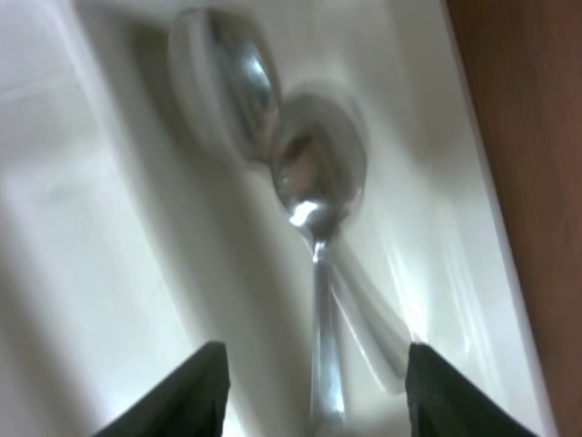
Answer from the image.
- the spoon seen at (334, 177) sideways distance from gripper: right: 0.009 m
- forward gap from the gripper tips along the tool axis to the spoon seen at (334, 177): 0.090 m
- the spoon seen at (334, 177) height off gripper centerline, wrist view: up: 0.016 m
